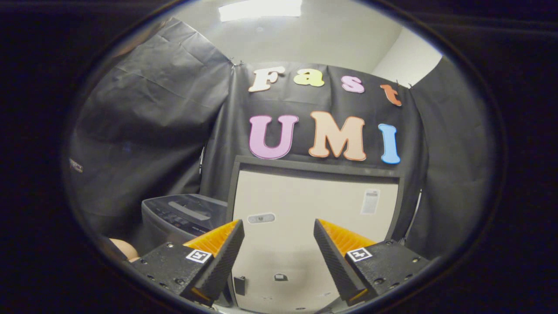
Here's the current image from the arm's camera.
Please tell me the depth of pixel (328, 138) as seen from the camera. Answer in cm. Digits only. 57.7
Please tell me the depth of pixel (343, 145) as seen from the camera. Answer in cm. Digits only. 56.2
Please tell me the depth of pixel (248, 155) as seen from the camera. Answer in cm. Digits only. 62.9
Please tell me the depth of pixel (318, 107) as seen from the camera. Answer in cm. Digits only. 61.3
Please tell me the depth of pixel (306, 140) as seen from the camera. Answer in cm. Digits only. 59.3
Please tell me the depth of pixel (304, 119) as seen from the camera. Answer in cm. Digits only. 61.1
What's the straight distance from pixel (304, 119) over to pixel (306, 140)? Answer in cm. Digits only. 11.4
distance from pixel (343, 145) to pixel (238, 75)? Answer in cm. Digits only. 80.8
